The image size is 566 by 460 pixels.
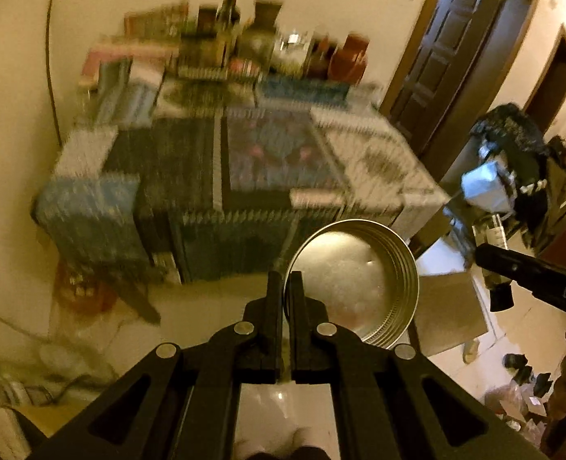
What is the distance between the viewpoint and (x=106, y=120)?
38.3 centimetres

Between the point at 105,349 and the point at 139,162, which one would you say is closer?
the point at 139,162

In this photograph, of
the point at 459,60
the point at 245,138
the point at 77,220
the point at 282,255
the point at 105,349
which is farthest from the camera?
the point at 459,60

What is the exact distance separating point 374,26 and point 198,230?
1.05 meters

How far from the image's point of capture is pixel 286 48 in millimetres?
748

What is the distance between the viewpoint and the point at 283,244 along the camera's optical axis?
0.45 metres

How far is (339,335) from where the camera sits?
0.08 m

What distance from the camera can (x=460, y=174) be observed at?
1548 mm

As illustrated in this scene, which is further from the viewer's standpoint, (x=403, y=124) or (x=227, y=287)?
(x=403, y=124)

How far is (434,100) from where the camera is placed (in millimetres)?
1500

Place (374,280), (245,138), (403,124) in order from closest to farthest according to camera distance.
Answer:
(374,280)
(245,138)
(403,124)

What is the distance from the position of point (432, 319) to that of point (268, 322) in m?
0.71

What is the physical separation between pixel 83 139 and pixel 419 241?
0.99 meters

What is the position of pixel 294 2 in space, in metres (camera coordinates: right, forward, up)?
(0.039, 0.639, 0.831)

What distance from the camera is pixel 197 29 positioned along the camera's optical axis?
43.9 centimetres

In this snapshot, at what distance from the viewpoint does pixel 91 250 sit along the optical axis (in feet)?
1.13

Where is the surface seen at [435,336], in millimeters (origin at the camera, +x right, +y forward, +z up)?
(431, 574, -311)

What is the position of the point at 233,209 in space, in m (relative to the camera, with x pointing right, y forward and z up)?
(-0.068, 0.340, 0.027)

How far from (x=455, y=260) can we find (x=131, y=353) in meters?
1.86

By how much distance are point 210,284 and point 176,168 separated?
0.75m

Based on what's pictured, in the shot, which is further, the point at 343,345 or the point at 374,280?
the point at 374,280

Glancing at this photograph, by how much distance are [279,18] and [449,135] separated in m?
1.51

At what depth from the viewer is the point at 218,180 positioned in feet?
1.16
